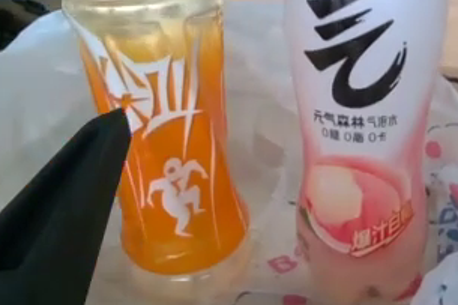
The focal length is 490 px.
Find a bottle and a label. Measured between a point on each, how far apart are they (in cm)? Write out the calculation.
Bottle: pixel (365, 8), depth ≈ 17.3 cm
Label: pixel (155, 68), depth ≈ 20.2 cm
Gap in the image plane ≈ 8.4 cm
Depth gap = 20.2 − 17.3 = 2.9 cm
Straight-line distance = √(gap in the image plane² + depth gap²) = √(8.4² + 2.9²) = 8.9 cm
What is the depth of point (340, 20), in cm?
17.6
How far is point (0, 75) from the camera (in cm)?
23.2
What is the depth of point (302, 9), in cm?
18.3
